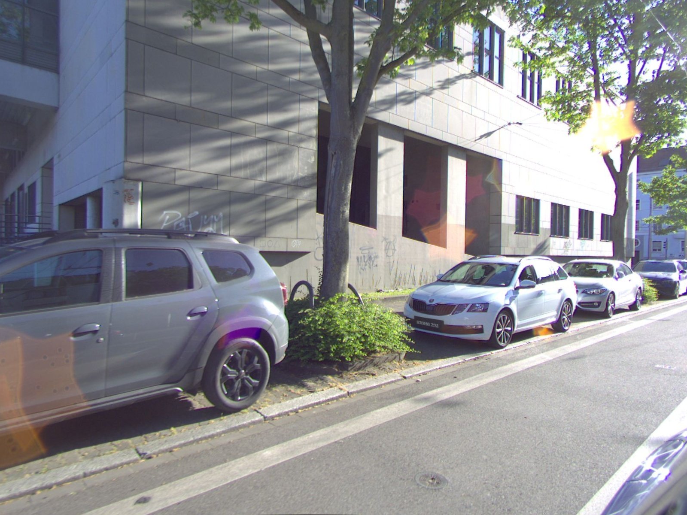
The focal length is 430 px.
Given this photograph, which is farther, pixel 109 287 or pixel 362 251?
pixel 362 251

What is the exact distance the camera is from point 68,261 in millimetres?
2997

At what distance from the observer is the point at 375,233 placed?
518 inches

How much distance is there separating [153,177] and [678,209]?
3004cm

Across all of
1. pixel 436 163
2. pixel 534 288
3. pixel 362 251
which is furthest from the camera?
pixel 436 163

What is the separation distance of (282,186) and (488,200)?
1187 cm

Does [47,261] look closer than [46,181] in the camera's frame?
Yes

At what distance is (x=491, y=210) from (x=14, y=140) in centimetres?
2138

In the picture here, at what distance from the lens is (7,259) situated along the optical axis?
9.03 feet

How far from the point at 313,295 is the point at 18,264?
3.88 m

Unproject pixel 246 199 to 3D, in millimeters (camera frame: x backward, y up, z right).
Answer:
(-9757, 1299, -2268)

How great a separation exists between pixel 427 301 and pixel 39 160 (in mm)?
15905

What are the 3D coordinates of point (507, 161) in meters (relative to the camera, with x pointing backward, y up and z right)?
(-18.68, 3.95, 6.92)

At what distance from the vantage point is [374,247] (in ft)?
43.3

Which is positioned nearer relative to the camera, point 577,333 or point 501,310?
point 501,310

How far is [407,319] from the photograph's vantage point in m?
7.76

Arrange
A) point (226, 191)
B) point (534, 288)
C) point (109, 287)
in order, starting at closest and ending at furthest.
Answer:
point (109, 287) → point (534, 288) → point (226, 191)

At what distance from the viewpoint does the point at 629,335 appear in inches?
339

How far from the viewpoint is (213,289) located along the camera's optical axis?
12.4 feet

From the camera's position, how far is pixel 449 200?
15993 mm

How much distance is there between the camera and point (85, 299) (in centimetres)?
302

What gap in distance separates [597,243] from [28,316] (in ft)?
97.7

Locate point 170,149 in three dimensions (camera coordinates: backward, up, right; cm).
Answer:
(-848, 213, -355)
